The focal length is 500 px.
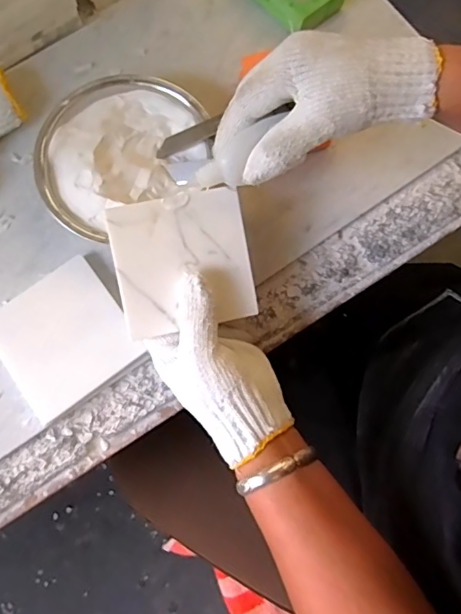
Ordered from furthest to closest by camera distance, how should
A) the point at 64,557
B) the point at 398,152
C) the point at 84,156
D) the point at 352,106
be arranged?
the point at 64,557, the point at 398,152, the point at 84,156, the point at 352,106

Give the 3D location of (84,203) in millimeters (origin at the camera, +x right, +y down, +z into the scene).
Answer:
(-118, -84, 391)

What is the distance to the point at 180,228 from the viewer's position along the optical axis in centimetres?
36.6

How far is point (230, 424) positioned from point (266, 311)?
116 millimetres

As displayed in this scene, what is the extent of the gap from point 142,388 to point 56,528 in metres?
0.911

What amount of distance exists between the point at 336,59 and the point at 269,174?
8.2cm

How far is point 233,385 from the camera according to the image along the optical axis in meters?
0.357

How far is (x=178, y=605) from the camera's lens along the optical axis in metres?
1.179

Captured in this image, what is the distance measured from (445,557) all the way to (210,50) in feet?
1.487

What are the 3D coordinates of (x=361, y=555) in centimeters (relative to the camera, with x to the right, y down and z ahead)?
(8.1, 15.5, 33.9)

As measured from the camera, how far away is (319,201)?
0.451 meters

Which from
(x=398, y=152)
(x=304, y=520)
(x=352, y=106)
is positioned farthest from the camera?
(x=398, y=152)

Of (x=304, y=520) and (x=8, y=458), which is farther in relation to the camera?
(x=8, y=458)

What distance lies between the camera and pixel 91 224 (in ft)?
1.294

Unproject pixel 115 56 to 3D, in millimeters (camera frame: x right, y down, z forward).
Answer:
(-111, -242, 458)

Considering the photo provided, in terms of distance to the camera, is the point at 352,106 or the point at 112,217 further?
the point at 112,217

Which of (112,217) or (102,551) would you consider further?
(102,551)

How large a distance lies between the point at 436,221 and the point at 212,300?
0.236 meters

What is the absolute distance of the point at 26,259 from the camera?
0.419 meters

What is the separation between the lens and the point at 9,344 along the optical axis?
1.300 ft

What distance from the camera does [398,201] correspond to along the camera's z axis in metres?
0.462

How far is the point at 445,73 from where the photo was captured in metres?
0.313

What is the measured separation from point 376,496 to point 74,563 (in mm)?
946
